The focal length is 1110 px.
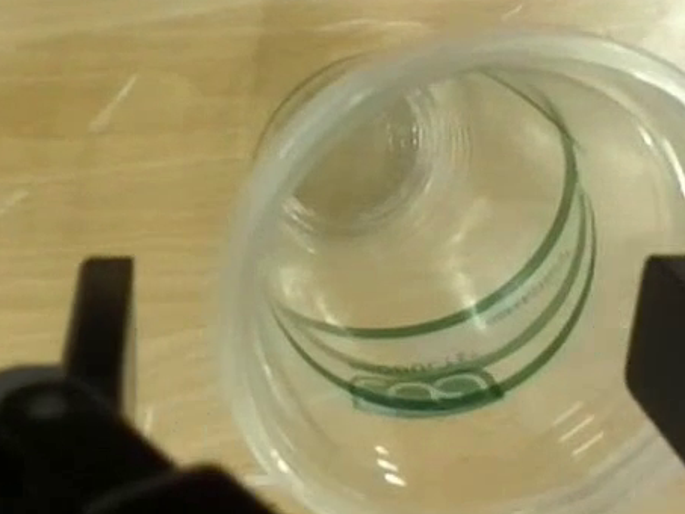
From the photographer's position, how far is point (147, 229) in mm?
279

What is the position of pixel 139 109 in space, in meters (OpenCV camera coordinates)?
(-0.050, -0.036, 0.269)

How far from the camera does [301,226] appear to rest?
0.281 meters

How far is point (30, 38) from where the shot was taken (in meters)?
0.259

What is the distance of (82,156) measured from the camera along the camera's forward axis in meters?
0.270

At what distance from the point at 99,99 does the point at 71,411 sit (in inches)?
6.61

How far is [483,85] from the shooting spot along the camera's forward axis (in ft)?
0.901

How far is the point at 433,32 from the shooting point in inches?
10.89

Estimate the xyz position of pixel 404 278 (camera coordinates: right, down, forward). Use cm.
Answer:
(1.5, 0.6, 28.5)

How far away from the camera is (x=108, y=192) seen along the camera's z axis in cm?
27.4

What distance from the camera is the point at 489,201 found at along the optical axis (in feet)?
0.928

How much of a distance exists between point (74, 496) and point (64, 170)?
0.182 metres

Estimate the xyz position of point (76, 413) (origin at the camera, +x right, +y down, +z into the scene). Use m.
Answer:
(-0.027, 0.016, 0.111)

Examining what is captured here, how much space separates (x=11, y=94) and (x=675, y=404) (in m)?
0.173

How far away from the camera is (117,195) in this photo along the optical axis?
0.274 metres
